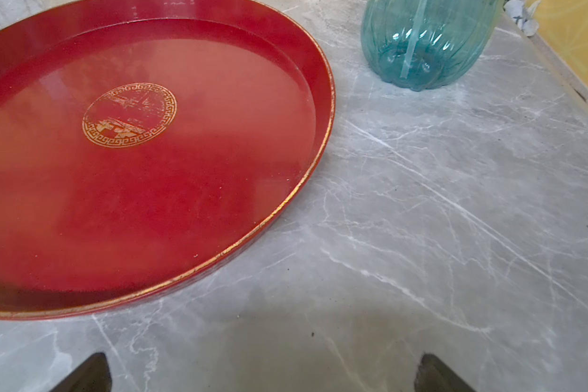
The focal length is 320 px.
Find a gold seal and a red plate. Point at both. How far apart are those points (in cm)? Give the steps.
Gold seal: at (132, 113), depth ≈ 25.1 cm
Red plate: at (107, 144), depth ≈ 23.0 cm
Difference in the image plane ≈ 2.8 cm
Depth difference = 25.1 − 23.0 = 2.1 cm
Distance = √(difference in the image plane² + depth difference²) = √(2.8² + 2.1²) = 3.5 cm
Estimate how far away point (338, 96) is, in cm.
25.8
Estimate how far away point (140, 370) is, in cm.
14.8
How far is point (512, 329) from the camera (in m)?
0.16
